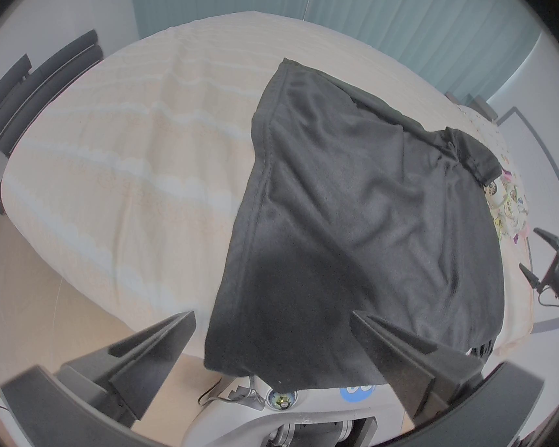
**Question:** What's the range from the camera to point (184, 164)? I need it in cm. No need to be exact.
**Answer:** 12 cm

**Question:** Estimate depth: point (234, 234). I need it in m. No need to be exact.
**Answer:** 0.11 m

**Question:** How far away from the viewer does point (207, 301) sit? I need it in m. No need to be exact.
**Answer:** 0.09 m

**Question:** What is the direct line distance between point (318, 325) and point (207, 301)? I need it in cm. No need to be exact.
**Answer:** 7 cm

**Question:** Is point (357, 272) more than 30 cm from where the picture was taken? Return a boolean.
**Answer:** false

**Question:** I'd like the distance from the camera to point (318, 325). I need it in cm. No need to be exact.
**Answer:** 10 cm

